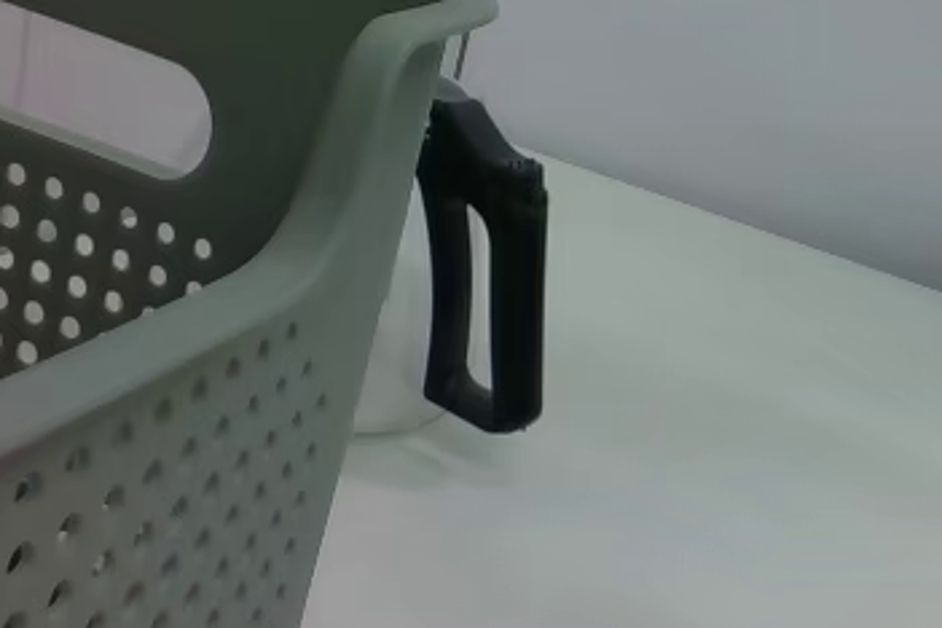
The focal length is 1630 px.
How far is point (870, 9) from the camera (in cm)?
88.4
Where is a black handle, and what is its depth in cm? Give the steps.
Position in the image: (471, 170)
Endpoints: (481, 106), (481, 428)
Apparent size = 428 − 106 = 322 px
Actual size ≈ 10.8 cm
Distance = focal length × actual size ÷ apparent size = 1630 × 10.8 ÷ 322 = 54.7 cm
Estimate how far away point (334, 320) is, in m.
0.288
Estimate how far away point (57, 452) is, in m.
0.205
